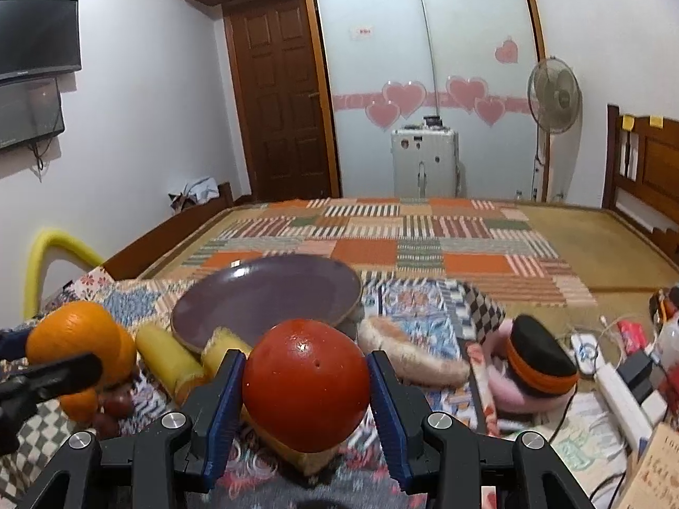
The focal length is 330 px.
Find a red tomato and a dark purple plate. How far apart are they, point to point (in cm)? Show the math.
Red tomato: at (305, 379), depth ~ 9.8 cm
Dark purple plate: at (249, 296), depth ~ 35.6 cm
Gap across the image ~ 6.1 cm
Depth gap = 35.6 - 9.8 = 25.8 cm
Straight-line distance = sqrt(gap across the image**2 + depth gap**2) = sqrt(6.1**2 + 25.8**2) = 26.5 cm
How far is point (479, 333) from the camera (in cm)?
37.1
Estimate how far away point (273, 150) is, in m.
2.743
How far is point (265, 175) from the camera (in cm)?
288.9
